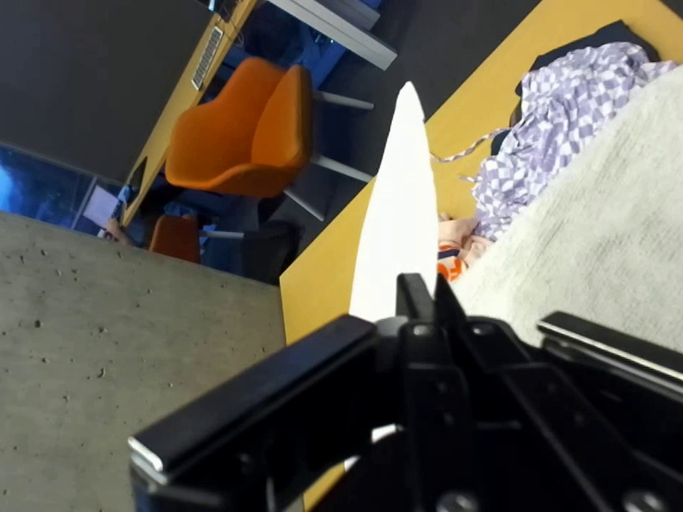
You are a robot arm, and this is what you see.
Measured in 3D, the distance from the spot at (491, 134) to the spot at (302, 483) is 0.821 meters.
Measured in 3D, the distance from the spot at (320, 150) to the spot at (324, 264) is 2.070 meters.
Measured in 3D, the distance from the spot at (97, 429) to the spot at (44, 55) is 2.849 meters.
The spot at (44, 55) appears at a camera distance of 2.942 meters.
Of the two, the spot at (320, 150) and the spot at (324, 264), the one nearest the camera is the spot at (324, 264).
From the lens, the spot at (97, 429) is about 0.835 meters away.
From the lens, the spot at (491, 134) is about 0.852 meters away.
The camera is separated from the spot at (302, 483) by 0.110 meters.
